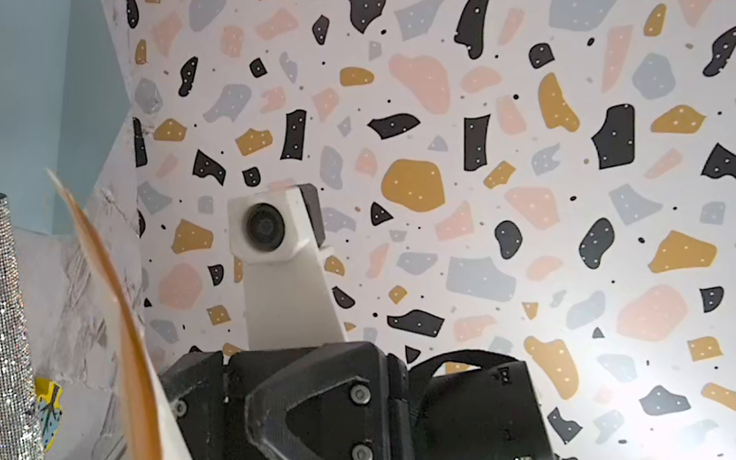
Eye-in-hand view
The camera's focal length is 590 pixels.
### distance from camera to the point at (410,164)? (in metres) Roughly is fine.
0.68 metres

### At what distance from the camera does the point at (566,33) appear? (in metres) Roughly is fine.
0.65 metres

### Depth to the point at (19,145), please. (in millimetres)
390 millimetres

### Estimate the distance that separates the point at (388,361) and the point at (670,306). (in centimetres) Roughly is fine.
53 centimetres

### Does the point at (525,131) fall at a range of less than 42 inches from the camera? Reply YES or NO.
YES

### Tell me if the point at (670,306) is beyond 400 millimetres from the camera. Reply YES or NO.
YES

